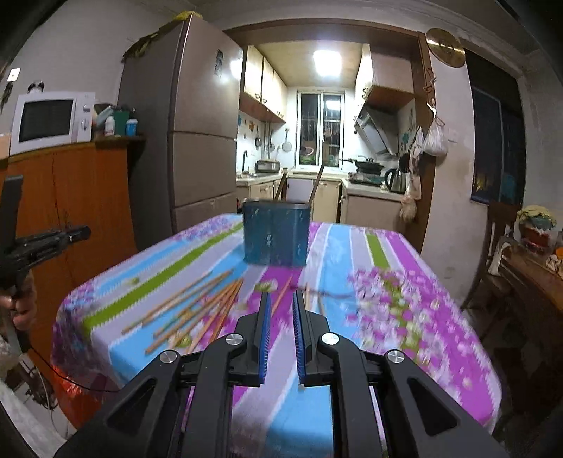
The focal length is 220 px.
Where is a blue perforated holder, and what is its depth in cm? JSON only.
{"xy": [276, 226], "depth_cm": 46.0}
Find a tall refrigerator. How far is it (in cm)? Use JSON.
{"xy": [182, 86], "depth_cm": 73.9}
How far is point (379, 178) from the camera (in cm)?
198.9
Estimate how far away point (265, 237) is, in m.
0.472
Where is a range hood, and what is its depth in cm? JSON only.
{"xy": [378, 129], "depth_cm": 186.6}
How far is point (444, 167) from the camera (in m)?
1.090
